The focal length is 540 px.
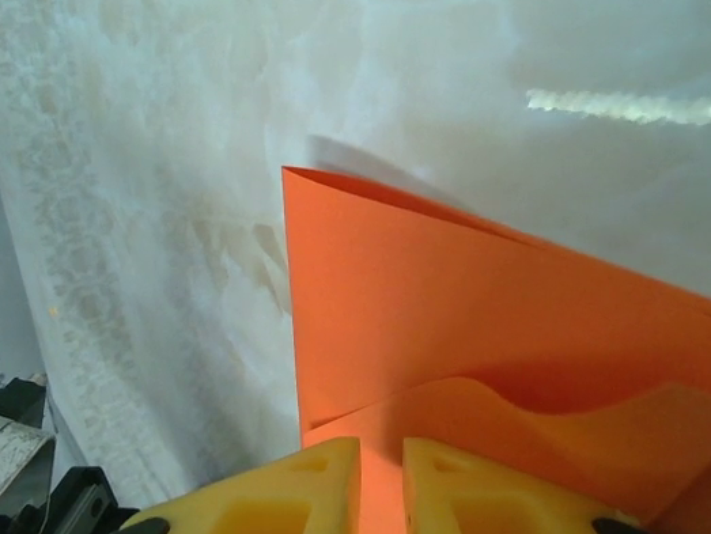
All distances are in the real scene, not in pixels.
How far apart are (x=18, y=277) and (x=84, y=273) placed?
349mm

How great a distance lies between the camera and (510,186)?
0.069 meters

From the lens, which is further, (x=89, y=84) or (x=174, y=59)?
(x=89, y=84)

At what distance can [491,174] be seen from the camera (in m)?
0.071

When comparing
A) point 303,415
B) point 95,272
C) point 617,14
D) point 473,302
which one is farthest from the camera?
point 95,272

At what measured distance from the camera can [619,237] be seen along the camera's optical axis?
0.059 m

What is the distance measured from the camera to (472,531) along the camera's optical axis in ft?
0.234

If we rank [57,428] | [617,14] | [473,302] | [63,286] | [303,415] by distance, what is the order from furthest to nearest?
[57,428] > [63,286] > [303,415] > [473,302] > [617,14]

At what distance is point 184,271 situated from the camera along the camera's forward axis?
0.169 meters

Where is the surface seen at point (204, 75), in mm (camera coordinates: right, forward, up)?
(-35, 126, 45)

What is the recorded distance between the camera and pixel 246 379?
15.1cm

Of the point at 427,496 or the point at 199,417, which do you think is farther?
the point at 199,417

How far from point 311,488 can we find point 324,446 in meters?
0.013

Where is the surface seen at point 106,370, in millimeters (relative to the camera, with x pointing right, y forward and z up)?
(-140, 309, -58)

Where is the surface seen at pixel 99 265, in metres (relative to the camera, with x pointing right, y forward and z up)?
(-0.121, 0.258, 0.001)

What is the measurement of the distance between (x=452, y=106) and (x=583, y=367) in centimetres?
3.8

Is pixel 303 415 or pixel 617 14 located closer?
pixel 617 14

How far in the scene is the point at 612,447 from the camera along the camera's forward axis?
2.47 inches

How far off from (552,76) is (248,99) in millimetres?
71

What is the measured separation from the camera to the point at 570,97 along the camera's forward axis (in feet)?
0.195

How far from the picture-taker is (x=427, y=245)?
78 mm

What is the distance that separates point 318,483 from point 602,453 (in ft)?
0.121
